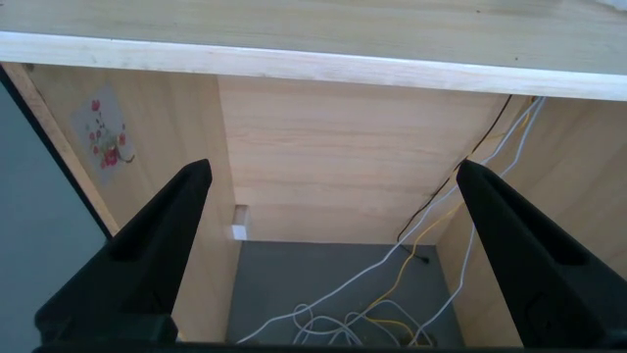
At what distance from the camera does the spot at [342, 192] appear?

39.1 in

At what distance from the camera does the spot at [437, 195] appear?

39.7 in

At what distance from the camera does the spot at [303, 313] appear?

40.9 in

At what distance from the camera does the spot at [356, 231] appear?

45.2 in

At what distance from the camera does the spot at [249, 259] appear?

44.5 in

At what distance from the camera does the spot at [498, 245] appear?

4.3 in

depth of the spot at [142, 117]

16.1 in

